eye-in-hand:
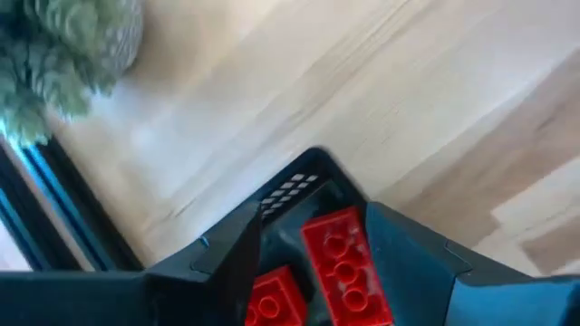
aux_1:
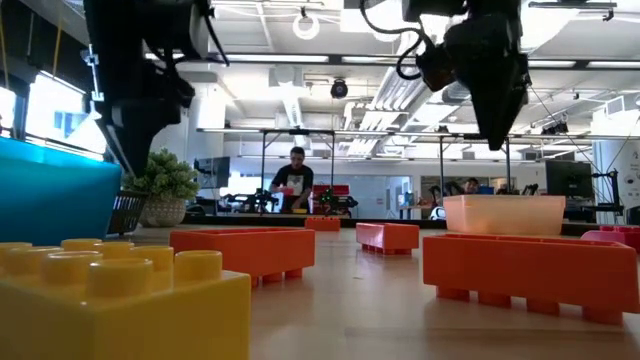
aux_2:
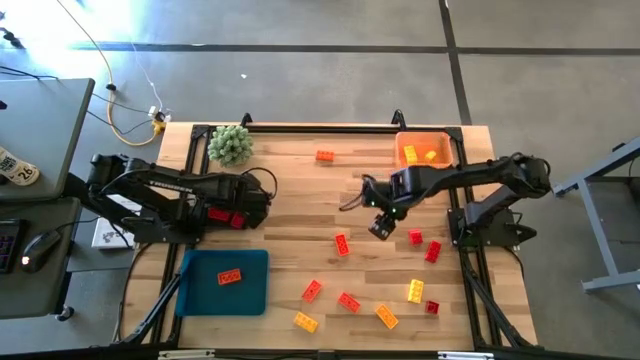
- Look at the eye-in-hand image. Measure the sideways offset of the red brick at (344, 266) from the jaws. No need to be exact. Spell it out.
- right twenty millimetres
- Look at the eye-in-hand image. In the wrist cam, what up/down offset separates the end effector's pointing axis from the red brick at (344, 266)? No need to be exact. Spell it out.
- down fifty-six millimetres
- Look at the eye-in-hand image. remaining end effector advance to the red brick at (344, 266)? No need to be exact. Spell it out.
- forty-one millimetres
